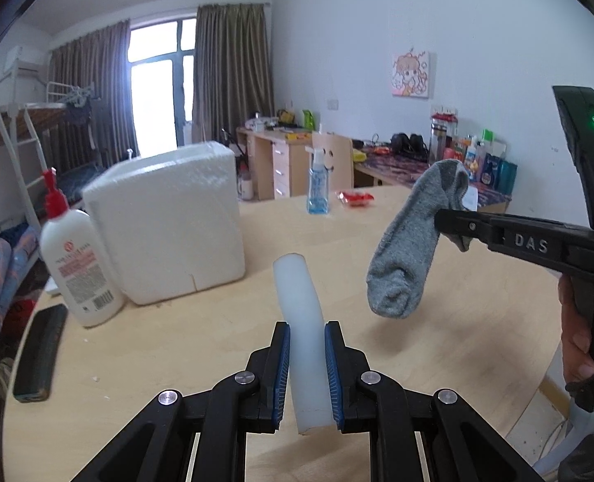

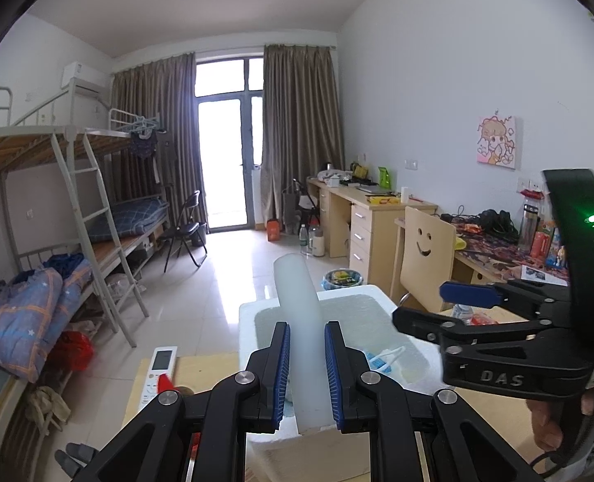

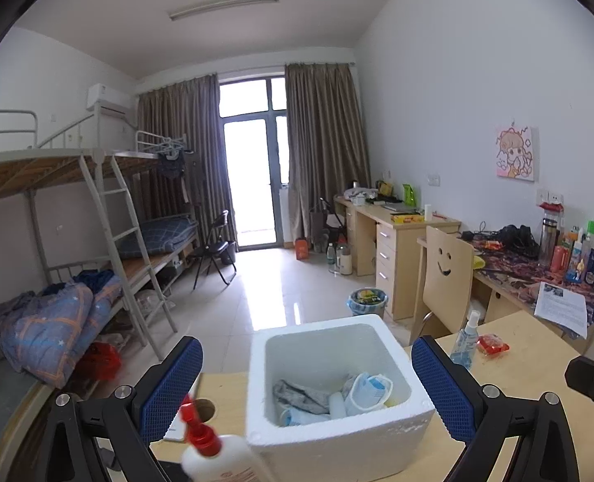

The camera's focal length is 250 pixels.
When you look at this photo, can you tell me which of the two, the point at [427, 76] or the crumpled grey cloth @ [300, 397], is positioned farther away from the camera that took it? The point at [427, 76] sits farther back.
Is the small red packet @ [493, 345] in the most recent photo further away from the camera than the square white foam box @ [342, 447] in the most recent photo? yes
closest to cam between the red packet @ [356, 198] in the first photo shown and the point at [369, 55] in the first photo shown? The red packet @ [356, 198] in the first photo shown is nearer the lens.
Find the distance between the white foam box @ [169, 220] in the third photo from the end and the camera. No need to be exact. About 25 centimeters.
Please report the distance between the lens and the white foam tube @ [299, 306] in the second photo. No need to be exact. 13 centimeters.
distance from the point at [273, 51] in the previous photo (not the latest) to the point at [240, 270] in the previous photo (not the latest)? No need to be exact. Close to 302 centimeters.
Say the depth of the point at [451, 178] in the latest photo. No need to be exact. 163 centimeters, roughly.
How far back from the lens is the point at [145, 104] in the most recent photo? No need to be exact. Somewhere near 296 centimeters.
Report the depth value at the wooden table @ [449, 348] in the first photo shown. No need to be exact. Roughly 22 centimeters from the viewpoint.
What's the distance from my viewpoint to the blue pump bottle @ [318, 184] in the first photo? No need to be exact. Somewhere near 48 centimeters.
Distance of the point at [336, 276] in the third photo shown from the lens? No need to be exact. It's roughly 269 centimeters from the lens.
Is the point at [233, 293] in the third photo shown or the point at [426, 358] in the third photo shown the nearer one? the point at [426, 358] in the third photo shown
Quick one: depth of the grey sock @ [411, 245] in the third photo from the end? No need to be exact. About 18 centimeters from the camera.
